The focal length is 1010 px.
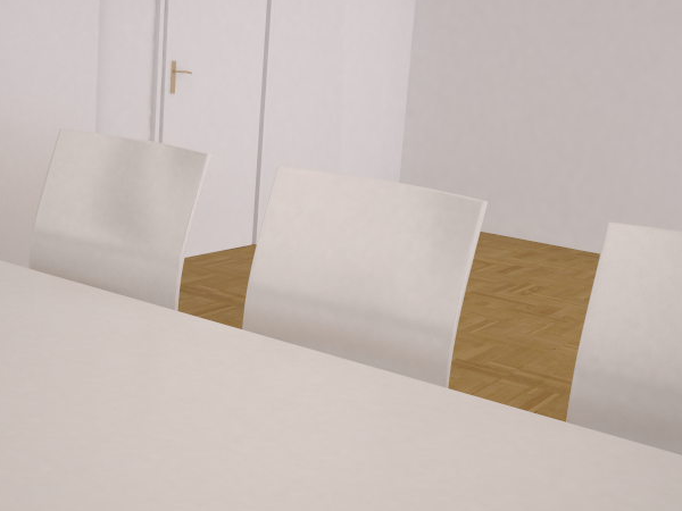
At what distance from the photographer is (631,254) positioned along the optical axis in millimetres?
1665

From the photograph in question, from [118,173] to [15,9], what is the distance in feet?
6.46

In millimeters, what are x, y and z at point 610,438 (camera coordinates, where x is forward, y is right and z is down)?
(1282, 343, 233)

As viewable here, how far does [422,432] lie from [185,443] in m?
0.29

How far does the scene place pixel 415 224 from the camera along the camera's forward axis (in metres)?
1.90

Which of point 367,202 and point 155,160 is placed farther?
point 155,160

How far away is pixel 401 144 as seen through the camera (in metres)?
6.95

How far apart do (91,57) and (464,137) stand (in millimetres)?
3023

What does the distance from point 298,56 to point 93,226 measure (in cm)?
365

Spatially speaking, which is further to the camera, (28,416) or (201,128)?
(201,128)

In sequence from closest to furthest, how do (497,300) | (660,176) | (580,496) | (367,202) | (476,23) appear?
(580,496), (367,202), (497,300), (660,176), (476,23)

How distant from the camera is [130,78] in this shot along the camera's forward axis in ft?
15.6

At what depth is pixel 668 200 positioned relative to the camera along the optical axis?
598 centimetres

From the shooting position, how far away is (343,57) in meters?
6.18

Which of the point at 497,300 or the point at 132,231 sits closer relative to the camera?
the point at 132,231

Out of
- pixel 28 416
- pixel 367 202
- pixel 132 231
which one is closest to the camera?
pixel 28 416

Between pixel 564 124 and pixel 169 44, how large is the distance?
263 centimetres

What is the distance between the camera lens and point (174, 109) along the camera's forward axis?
5009 mm

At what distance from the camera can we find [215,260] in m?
5.28

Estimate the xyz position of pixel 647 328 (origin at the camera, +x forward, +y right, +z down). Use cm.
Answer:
(164, 50, 12)

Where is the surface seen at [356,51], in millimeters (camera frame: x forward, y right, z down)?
(6280, 96, -1279)

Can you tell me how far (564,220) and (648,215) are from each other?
540 millimetres

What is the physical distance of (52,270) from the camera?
2.39 meters
